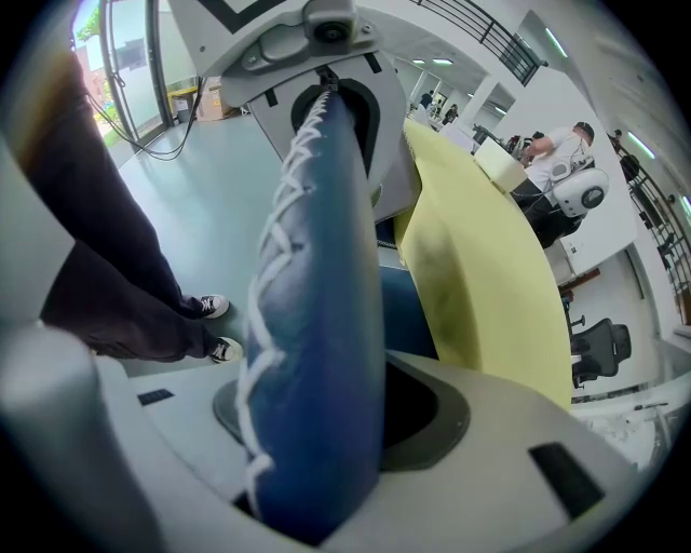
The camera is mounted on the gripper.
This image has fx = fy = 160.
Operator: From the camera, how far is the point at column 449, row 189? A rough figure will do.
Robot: 267 mm
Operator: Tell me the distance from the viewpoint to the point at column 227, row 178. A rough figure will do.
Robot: 1136 mm
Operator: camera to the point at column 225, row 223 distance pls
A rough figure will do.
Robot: 935 mm
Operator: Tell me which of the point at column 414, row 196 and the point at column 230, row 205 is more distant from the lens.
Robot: the point at column 230, row 205
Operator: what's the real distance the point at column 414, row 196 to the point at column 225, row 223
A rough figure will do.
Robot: 1136 mm
